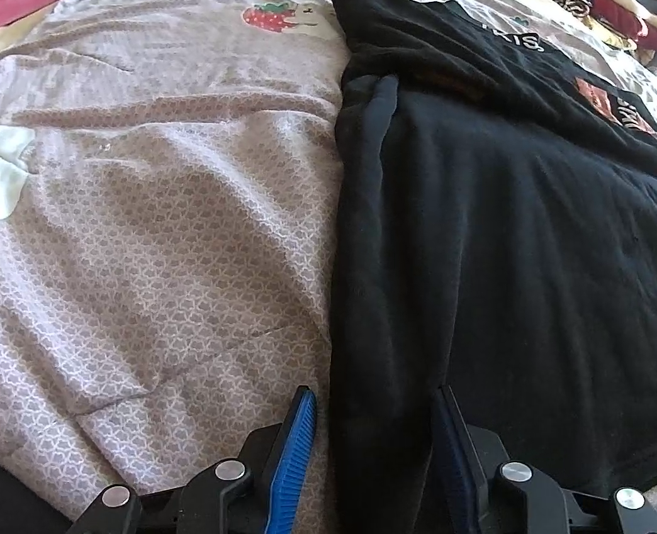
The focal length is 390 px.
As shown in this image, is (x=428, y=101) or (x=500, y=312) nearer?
(x=500, y=312)

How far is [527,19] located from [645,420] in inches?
23.43

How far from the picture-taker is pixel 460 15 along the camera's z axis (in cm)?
34.1

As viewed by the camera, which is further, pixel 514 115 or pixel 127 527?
pixel 514 115

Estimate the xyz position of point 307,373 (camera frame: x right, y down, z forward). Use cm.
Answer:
(-0.7, 3.3, 11.8)

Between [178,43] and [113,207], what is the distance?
0.18 meters

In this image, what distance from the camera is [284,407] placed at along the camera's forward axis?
4.43 inches

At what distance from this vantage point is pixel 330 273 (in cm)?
13.1

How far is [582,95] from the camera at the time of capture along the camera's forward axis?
0.883ft

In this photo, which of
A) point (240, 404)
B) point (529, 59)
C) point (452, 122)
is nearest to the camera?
point (240, 404)

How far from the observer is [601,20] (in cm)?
119.6

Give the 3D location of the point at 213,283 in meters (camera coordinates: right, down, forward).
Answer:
(-0.039, 0.005, 0.126)

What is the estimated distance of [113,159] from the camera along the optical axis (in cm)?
14.5

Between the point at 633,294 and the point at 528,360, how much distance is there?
90 mm

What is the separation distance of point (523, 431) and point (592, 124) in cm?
24.2

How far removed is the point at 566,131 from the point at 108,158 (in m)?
0.28

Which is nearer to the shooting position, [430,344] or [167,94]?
[430,344]

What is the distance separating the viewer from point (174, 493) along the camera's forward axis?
0.07 m

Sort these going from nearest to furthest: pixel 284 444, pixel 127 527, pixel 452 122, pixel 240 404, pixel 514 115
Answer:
pixel 127 527
pixel 284 444
pixel 240 404
pixel 452 122
pixel 514 115

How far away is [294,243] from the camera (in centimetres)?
13.1

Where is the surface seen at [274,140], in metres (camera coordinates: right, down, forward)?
(-0.024, -0.054, 0.160)

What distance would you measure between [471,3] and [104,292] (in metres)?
0.56

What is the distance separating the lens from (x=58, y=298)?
0.372 ft
